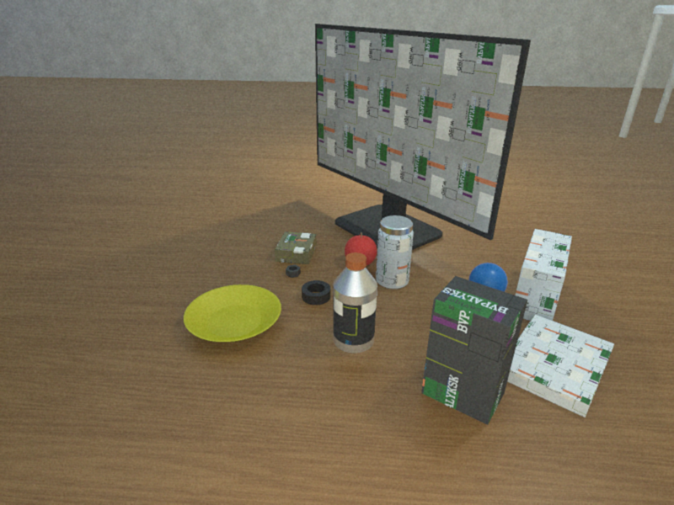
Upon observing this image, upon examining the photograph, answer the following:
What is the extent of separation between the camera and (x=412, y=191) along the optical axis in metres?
0.983

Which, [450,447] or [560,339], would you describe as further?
[560,339]

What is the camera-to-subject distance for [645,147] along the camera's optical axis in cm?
170.2

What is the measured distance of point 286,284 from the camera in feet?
2.898

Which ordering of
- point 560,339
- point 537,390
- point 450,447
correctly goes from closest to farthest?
point 450,447, point 537,390, point 560,339

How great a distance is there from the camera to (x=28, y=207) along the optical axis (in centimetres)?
119.5

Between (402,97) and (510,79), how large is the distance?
0.244 metres

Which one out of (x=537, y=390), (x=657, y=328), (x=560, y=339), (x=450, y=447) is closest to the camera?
(x=450, y=447)

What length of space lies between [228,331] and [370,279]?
254 mm

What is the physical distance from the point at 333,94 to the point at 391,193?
28.1 cm

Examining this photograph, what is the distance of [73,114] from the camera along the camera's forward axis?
2.121 metres

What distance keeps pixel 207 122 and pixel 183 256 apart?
1.204m

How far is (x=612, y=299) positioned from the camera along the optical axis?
0.844 meters

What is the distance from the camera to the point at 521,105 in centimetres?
235.5

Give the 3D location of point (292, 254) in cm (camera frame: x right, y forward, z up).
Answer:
(-9.0, 94.2, -0.4)

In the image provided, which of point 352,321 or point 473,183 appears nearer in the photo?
point 352,321

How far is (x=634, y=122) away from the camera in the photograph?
204.8 cm

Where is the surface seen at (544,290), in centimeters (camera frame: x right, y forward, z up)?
(33.8, 75.1, -6.2)

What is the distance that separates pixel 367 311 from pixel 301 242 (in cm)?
32.8

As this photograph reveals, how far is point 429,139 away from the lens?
0.904 meters

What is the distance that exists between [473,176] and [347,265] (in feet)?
1.106

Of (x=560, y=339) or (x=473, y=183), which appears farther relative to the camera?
(x=473, y=183)

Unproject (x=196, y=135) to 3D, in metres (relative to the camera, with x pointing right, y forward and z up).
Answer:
(-0.555, 1.824, 0.465)
